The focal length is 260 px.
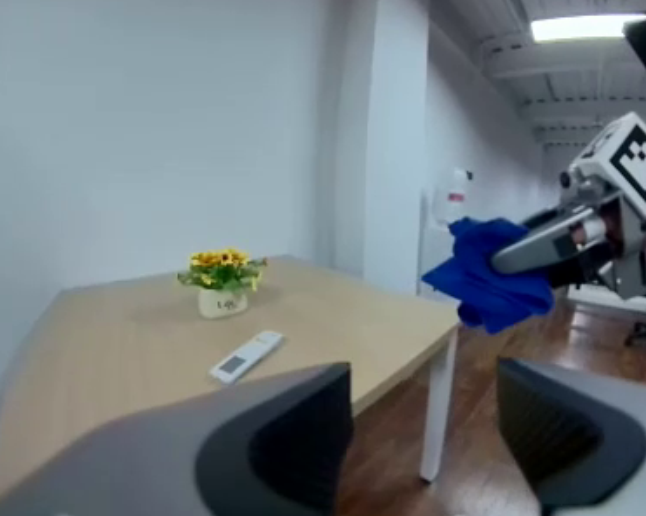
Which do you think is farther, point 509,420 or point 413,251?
point 413,251

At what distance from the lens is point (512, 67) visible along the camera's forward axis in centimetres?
207.1

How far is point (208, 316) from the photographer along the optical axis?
2.239 feet

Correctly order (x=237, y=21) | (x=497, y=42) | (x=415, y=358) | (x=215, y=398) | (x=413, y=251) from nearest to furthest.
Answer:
(x=215, y=398), (x=415, y=358), (x=237, y=21), (x=413, y=251), (x=497, y=42)

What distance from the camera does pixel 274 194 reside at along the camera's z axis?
125.0cm

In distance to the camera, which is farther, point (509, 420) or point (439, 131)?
point (439, 131)

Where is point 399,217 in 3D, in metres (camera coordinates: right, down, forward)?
(0.428, -0.234, 1.435)

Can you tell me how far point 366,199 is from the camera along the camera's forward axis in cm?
127.3

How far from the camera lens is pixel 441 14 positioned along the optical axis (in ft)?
5.391

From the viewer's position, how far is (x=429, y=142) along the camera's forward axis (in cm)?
187.9

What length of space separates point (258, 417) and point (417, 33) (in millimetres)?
2003

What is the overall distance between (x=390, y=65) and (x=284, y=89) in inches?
24.18

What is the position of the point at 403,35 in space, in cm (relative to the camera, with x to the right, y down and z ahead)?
(39.3, -134.6, 122.0)

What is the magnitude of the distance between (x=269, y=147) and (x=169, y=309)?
0.811 m

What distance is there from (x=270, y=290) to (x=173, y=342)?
1.214 ft

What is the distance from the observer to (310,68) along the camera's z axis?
3.934ft

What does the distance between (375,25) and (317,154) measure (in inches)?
31.79

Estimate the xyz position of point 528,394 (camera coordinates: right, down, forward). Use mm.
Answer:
(72, 55, 73)

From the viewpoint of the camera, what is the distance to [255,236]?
4.050 feet

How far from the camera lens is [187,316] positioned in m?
0.683

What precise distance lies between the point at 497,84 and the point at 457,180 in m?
2.194

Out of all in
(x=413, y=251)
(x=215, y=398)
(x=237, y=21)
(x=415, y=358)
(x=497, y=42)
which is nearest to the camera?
(x=215, y=398)
